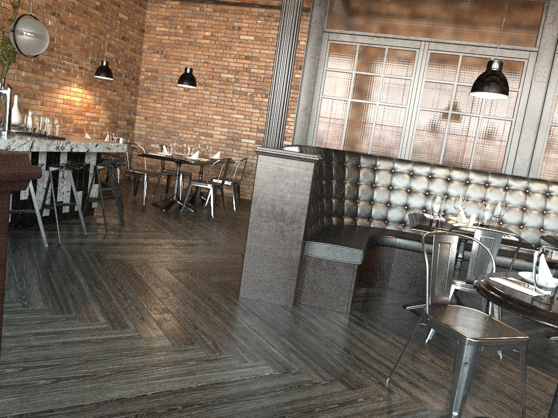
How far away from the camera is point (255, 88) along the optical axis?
903 centimetres

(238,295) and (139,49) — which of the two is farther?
(139,49)

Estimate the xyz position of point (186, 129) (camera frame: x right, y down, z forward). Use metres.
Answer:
(-1.81, -1.56, 9.41)

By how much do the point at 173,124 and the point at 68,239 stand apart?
5210 mm

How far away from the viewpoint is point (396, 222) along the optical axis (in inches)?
190

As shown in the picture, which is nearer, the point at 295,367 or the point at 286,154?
the point at 295,367

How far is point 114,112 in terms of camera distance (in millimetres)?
8878

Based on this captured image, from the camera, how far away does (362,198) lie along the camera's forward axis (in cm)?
481

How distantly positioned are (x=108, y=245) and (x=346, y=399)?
3.02 m

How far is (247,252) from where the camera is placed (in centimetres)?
365

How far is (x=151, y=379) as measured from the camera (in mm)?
2342

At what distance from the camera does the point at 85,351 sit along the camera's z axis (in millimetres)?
2514

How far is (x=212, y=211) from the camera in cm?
683

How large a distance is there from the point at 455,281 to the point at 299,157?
137 centimetres

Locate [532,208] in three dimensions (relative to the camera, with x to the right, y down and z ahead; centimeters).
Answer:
(241, 0, 460)

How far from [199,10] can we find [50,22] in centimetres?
299

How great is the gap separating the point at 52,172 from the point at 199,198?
3.97 m

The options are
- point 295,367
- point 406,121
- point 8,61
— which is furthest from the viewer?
point 8,61

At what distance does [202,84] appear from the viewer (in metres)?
9.24

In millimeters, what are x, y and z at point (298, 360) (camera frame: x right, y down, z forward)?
(111, 868, 2773)

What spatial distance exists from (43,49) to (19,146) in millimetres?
1039

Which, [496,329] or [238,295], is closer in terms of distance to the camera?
[496,329]

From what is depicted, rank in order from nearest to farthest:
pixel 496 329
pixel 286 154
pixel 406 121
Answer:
pixel 496 329 < pixel 286 154 < pixel 406 121
